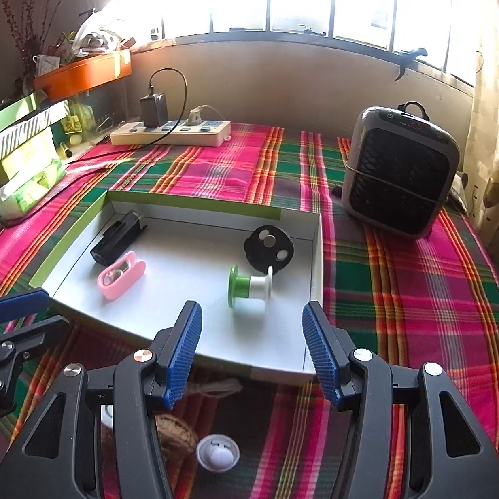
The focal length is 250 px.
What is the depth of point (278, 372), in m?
0.127
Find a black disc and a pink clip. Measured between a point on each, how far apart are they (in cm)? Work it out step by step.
Black disc: pixel (268, 245), depth ≈ 20.6 cm
Pink clip: pixel (117, 279), depth ≈ 18.5 cm
Gap across the image ≈ 12.8 cm
Depth gap = 20.6 − 18.5 = 2.1 cm
Total distance = √(gap across the image² + depth gap²) = √(12.8² + 2.1²) = 13.0 cm
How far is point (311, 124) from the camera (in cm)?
51.7
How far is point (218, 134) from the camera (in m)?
0.394
